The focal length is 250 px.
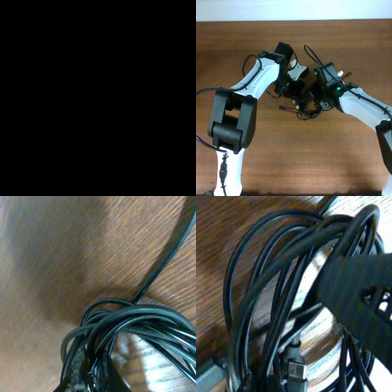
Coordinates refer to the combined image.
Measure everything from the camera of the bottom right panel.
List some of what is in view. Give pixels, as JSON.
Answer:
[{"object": "cables", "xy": [274, 292]}]

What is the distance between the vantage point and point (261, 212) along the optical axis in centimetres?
10.7

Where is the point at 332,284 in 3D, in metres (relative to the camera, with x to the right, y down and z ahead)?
(0.013, -0.003, 0.091)

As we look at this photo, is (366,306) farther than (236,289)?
No

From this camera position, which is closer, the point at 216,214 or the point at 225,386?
the point at 216,214

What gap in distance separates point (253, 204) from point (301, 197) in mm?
24

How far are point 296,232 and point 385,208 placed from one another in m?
0.063

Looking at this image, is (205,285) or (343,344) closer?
(205,285)

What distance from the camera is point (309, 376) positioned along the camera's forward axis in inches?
6.15

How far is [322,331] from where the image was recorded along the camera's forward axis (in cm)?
15.0

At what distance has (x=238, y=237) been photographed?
104mm

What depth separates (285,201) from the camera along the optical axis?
112 mm

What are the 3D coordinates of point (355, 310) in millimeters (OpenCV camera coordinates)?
(20, 6, 86)

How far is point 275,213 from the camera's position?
109mm

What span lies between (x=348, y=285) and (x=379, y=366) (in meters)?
0.134

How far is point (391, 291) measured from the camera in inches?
3.24

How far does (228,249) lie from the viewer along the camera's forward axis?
103 mm

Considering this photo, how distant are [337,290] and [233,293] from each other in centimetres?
4.6
